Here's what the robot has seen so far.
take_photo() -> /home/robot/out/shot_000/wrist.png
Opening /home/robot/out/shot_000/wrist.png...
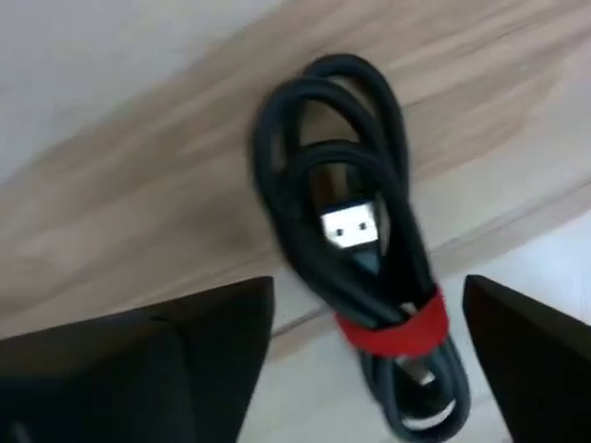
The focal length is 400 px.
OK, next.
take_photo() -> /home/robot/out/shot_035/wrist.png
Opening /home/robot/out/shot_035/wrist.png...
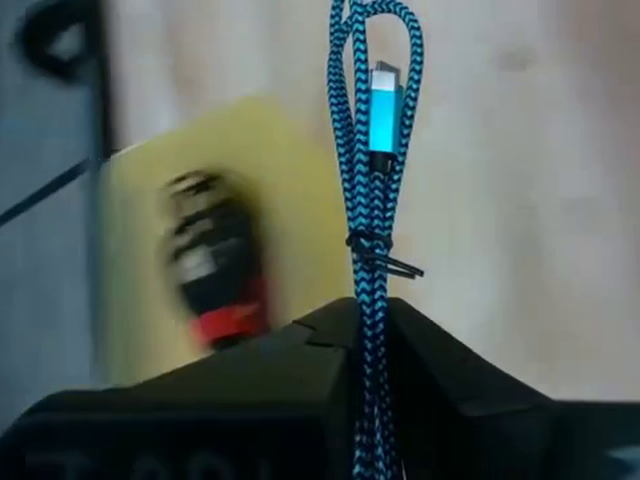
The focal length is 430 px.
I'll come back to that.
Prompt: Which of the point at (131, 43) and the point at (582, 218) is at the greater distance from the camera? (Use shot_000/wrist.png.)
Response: Probably the point at (582, 218).

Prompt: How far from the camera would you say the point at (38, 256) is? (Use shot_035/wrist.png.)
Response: 213.3 centimetres, roughly.

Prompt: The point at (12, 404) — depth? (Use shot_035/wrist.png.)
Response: Maybe 202.6 centimetres.

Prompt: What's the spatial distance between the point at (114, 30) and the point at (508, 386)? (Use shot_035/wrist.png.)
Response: About 44.6 centimetres.

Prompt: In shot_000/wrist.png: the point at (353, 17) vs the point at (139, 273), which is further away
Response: The point at (139, 273) is more distant.

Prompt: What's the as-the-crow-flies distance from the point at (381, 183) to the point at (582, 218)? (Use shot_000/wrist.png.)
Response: They're about 10.1 centimetres apart.

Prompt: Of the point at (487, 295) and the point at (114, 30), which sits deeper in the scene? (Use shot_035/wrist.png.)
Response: The point at (114, 30) lies farther out.

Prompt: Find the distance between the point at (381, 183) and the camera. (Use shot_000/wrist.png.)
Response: About 10.8 centimetres from the camera.

